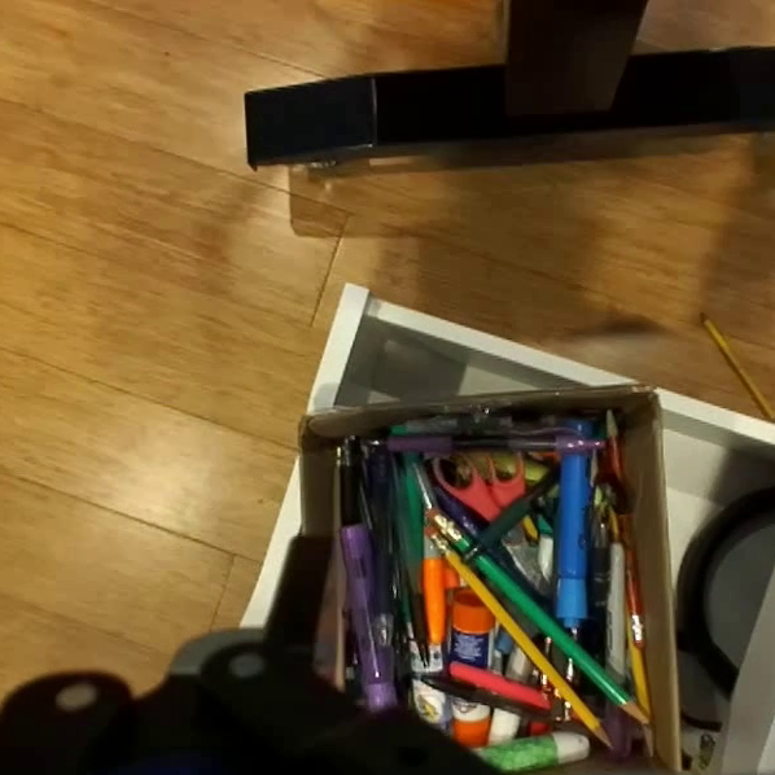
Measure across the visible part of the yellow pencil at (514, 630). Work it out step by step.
Physical size ~ 14.4 cm
Edges: (448, 552), (611, 745)
Apparent size = sqrt((611 - 448)**2 + (745 - 552)**2) = 253 px
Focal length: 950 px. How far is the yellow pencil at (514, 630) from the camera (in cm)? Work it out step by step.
Depth = focal length * physical size / apparent size = 950 * 14.4 / 253 = 54.1 cm
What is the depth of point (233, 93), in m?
1.09
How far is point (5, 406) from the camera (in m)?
1.11
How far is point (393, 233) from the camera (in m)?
1.07
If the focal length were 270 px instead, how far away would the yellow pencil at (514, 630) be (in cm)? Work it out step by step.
Depth = focal length * physical size / apparent size = 270 * 14.4 / 253 = 15.4 cm
